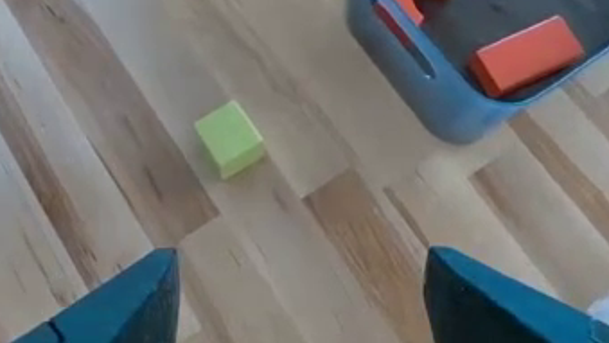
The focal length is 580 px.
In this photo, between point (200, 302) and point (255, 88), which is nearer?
point (200, 302)

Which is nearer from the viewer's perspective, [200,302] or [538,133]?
[200,302]

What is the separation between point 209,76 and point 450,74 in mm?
153

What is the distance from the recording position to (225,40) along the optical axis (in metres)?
0.38

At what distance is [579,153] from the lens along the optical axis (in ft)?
1.22

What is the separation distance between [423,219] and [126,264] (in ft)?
0.58

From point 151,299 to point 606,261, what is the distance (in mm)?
337

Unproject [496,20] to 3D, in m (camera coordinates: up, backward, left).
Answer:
(0.100, -0.397, -0.126)

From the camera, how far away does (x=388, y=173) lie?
361 millimetres

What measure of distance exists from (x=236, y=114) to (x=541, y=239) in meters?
0.19

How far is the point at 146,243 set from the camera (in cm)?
33.7

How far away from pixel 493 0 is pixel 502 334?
14.21 inches

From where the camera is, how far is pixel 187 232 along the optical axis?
1.118 feet

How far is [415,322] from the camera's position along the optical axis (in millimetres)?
336

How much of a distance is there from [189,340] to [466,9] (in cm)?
27.6

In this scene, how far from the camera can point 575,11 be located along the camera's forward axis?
1.318 ft

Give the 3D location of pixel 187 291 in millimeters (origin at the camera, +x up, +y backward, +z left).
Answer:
(-69, -331, 68)

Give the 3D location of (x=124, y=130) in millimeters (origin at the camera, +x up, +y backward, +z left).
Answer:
(26, -357, 113)

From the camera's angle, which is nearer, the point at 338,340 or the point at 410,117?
the point at 338,340

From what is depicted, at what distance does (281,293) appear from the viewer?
0.34m

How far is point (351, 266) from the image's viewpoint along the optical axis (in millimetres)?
342
